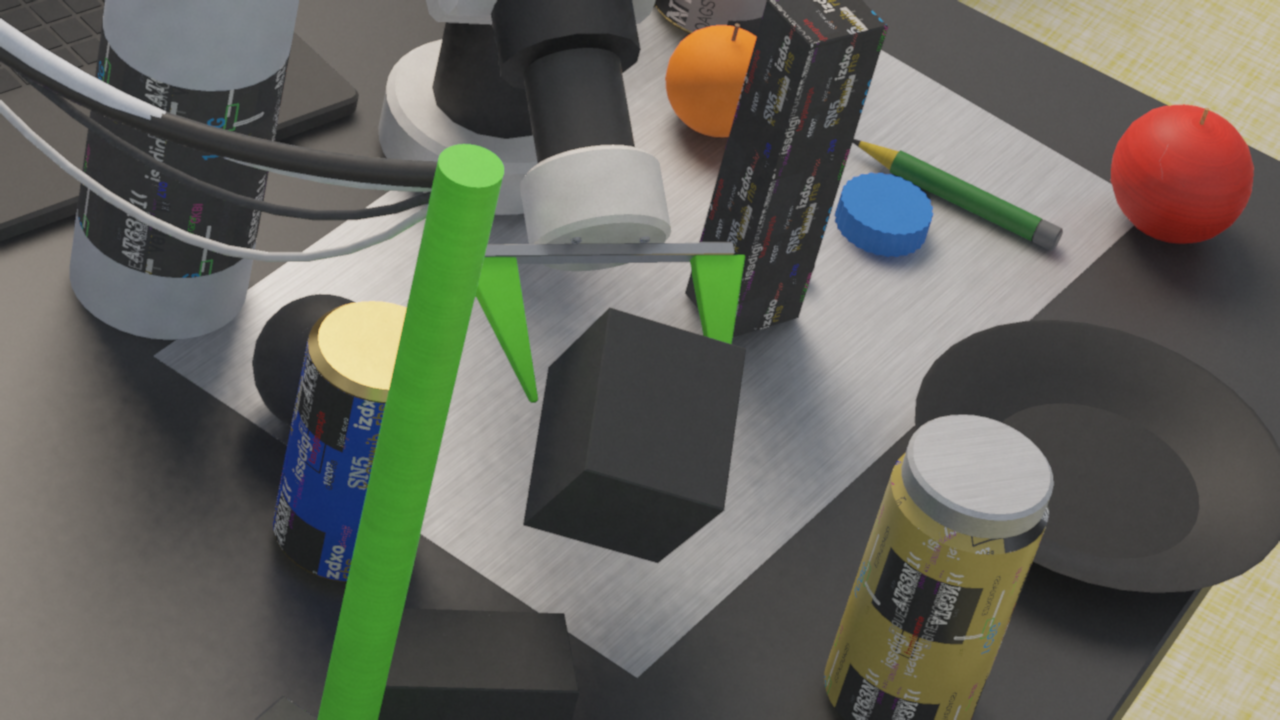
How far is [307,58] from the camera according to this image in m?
1.99

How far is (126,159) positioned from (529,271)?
9.77 inches

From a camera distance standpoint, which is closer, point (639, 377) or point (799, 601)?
point (639, 377)

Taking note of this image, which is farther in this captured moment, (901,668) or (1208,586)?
(1208,586)

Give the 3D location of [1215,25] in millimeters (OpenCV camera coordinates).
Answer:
(557, -324, 3634)

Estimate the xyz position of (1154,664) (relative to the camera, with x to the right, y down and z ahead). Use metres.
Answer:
(0.249, 0.147, 1.814)

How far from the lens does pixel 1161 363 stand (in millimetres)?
1931

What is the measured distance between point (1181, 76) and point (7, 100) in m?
1.85

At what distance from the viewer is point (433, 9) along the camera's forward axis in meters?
1.89

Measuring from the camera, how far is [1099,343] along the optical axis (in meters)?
1.93

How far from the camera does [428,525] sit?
1763 millimetres

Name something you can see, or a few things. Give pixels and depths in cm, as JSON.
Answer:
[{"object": "jar", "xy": [940, 573], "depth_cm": 163.9}, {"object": "plate", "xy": [1123, 451], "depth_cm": 189.9}]

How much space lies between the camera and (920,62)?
6.954 ft

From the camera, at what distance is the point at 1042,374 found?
75.62 inches

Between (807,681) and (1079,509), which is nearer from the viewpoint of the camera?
(807,681)

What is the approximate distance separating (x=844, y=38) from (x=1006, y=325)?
209mm

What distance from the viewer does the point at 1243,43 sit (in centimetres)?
362.1

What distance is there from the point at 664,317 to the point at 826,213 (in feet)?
0.33
